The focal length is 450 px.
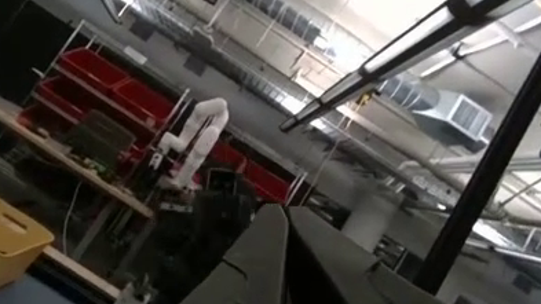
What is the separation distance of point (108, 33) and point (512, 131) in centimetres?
425.7

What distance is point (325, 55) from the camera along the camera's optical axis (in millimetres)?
3785

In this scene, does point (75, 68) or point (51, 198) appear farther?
point (75, 68)

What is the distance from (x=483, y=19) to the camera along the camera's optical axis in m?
1.957

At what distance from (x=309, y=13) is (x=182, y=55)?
1663 mm

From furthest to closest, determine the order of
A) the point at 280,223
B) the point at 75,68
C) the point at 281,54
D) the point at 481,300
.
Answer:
the point at 481,300 → the point at 281,54 → the point at 75,68 → the point at 280,223

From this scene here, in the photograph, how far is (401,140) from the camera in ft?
15.693

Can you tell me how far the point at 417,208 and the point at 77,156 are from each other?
3737 millimetres

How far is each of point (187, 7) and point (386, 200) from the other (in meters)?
2.979

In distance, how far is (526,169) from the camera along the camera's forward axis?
401.3 centimetres

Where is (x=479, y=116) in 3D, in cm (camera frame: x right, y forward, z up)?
(177.2, 386.7, 30.5)

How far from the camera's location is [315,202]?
4825mm

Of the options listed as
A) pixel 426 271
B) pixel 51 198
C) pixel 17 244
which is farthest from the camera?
pixel 51 198

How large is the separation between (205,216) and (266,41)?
12.891ft

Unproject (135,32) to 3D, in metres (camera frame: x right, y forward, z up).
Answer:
(-1.391, 4.508, 1.234)

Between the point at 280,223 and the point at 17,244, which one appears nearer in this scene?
the point at 280,223

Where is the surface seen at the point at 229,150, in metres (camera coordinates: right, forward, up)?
(-0.430, 4.581, 0.015)

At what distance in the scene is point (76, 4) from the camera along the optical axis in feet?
14.290

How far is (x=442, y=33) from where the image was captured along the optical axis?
88.08 inches

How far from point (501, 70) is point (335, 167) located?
6.678 feet

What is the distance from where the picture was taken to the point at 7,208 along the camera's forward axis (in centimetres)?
68.3

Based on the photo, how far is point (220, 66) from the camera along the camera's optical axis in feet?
15.475

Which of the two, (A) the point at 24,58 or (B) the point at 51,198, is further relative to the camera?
(A) the point at 24,58
